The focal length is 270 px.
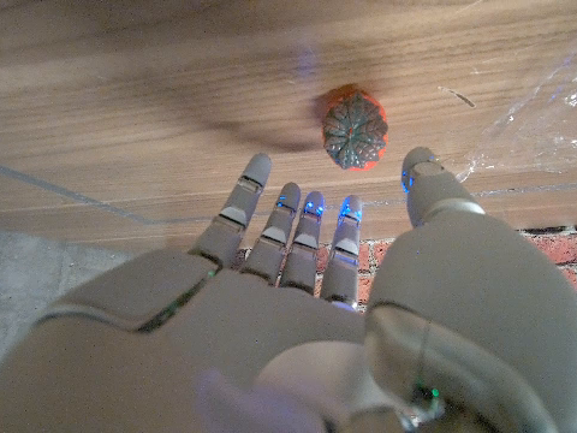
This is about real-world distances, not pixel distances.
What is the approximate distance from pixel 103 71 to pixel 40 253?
0.458m

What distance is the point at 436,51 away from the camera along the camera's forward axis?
0.425 feet

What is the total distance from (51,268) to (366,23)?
1.914 feet

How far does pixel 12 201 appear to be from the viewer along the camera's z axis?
33.3 cm

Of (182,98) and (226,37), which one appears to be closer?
(226,37)

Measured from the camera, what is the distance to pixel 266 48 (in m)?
0.134

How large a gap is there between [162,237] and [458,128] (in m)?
0.488

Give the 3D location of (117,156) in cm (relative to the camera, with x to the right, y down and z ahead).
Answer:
(-13.5, -4.4, 23.6)

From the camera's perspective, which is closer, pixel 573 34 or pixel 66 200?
pixel 573 34

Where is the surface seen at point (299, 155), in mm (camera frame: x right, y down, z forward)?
(11, -48, 231)

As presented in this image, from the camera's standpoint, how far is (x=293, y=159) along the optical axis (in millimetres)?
237

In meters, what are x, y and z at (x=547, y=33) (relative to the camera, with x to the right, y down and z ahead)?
(0.126, -0.082, 0.117)

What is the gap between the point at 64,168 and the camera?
0.844ft

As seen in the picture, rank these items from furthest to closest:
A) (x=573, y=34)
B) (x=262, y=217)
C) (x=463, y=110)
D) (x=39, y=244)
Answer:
(x=39, y=244) → (x=262, y=217) → (x=463, y=110) → (x=573, y=34)

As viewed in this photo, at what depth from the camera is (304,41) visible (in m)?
0.130

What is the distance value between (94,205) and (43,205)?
0.167 ft

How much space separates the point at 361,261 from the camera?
0.595 metres

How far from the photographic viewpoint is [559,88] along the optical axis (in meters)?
0.149

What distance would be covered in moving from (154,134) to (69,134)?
0.056 meters

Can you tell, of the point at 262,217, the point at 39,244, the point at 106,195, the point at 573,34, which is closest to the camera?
the point at 573,34

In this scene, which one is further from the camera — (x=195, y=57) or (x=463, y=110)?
(x=463, y=110)

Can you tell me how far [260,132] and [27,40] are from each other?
0.116 m

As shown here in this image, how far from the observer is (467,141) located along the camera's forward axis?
20.7 cm
